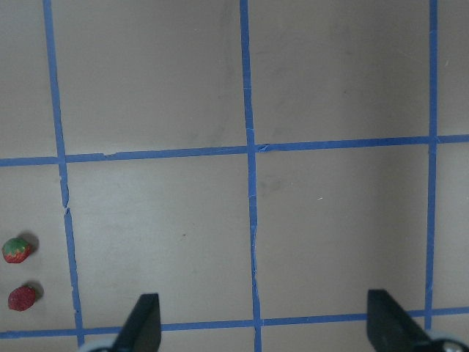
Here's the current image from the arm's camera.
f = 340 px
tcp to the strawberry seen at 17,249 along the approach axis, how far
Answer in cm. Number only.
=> 26.4
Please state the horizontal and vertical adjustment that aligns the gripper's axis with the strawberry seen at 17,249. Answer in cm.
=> 29.3 to the left; 6.3 down
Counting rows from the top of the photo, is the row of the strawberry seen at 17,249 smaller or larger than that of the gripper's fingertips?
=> smaller
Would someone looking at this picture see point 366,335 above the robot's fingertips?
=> no
